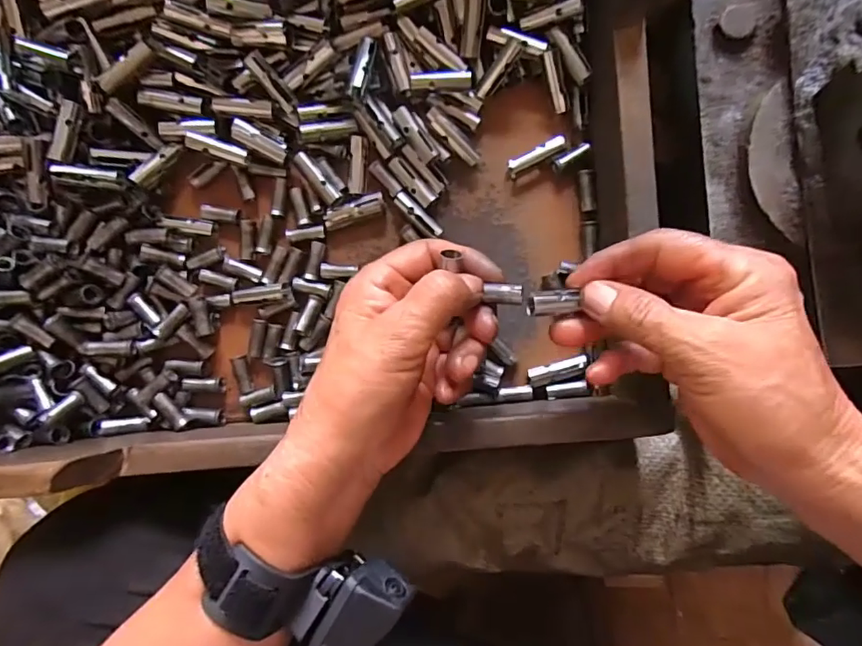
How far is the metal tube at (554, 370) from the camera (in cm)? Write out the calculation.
Edge pixels: (527, 380), (589, 362)
Actual size ≈ 4.0 cm
Apparent size = √((589 - 527)² + (380 - 362)²) = 65 px
Focal length ≈ 520 px
Distance from the camera = focal length · actual size / apparent size = 520 · 4.0 / 65 = 32.0 cm
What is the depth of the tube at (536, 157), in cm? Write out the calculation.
Edge pixels: (507, 172), (565, 138)
Actual size ≈ 4.3 cm
Apparent size = √((565 - 507)² + (172 - 138)²) = 67 px
Distance from the camera = focal length · actual size / apparent size = 520 · 4.3 / 67 = 33.4 cm
